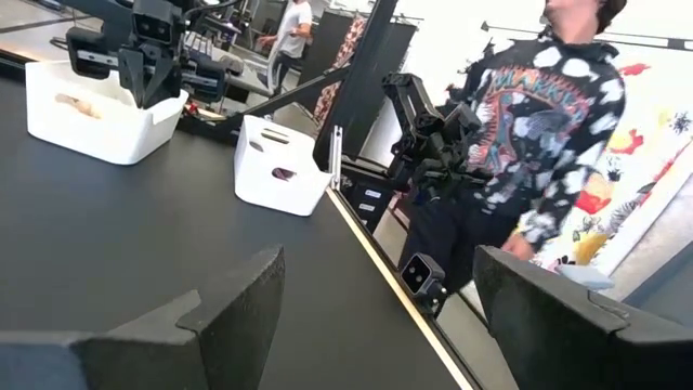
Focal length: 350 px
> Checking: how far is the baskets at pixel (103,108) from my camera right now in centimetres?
roughly 42.1 centimetres
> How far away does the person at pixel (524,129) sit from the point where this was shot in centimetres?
roughly 93.5 centimetres
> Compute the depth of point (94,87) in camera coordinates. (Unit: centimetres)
roughly 53.0 centimetres
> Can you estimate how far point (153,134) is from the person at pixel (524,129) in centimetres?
roughly 87.4 centimetres
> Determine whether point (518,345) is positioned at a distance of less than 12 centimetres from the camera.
yep
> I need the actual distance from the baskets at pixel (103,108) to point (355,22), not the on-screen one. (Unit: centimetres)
roughly 259.5 centimetres
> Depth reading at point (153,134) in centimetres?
roughly 48.3 centimetres
